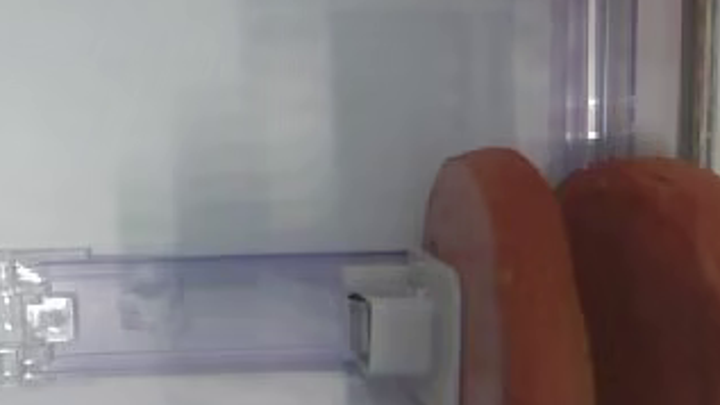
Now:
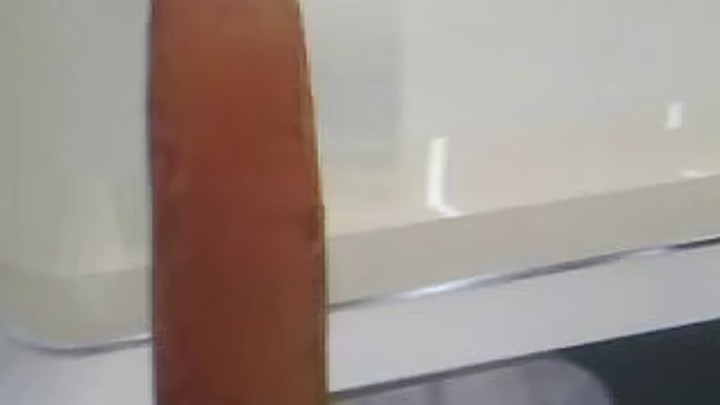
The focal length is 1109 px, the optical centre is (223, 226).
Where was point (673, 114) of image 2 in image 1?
out of view
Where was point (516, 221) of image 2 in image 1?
out of view
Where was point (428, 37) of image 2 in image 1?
out of view
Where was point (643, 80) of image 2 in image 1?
out of view
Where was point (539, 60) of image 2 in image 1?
out of view
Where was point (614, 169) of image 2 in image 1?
out of view
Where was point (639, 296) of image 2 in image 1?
out of view
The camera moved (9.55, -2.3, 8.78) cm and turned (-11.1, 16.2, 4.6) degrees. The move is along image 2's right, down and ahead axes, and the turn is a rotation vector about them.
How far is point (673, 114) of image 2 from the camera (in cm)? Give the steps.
Match in image 1: out of view, so can't triangulate
Depth ≈ 31.2 cm
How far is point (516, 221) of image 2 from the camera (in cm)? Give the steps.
Match in image 1: out of view, so can't triangulate
Depth ≈ 30.0 cm
